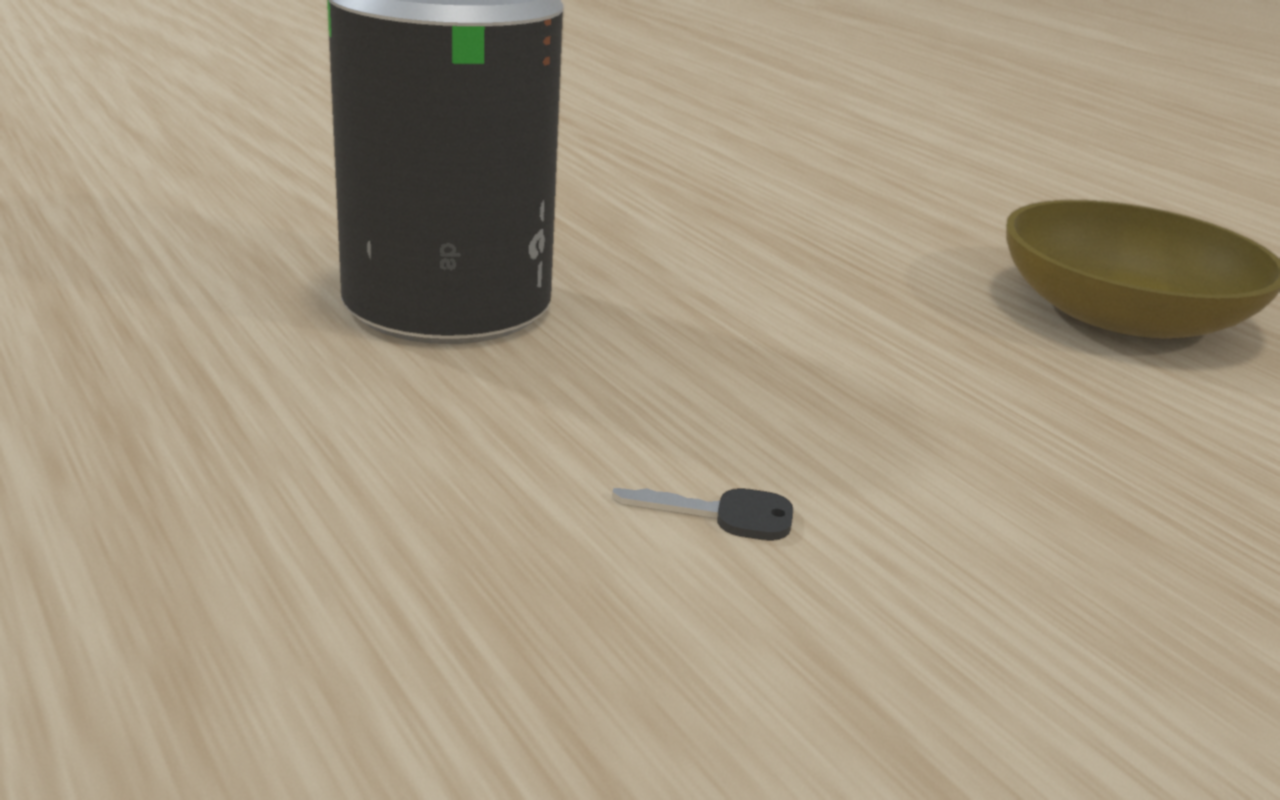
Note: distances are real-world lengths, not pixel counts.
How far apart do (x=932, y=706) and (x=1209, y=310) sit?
8.90 inches

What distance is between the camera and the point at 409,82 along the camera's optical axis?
0.360m

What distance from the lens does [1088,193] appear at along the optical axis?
23.97 inches

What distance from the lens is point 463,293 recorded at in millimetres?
393

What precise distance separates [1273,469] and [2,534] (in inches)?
14.10

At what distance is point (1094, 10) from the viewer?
1114mm

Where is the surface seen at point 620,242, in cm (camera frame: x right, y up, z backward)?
(-0.8, 6.5, -50.0)

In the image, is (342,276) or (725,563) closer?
(725,563)

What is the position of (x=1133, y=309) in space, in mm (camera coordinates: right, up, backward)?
(173, 32, -424)

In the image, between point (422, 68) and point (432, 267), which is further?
point (432, 267)

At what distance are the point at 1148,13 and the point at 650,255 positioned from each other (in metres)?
0.841

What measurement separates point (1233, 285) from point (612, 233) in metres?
0.247

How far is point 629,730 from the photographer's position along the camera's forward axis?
0.252 m

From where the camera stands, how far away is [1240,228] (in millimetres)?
577

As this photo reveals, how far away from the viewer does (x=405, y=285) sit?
391mm

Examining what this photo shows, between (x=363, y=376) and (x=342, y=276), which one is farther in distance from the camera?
(x=342, y=276)

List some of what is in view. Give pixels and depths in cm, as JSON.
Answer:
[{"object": "key", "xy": [729, 511], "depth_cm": 32.2}]

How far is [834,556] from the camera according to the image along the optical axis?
0.312m
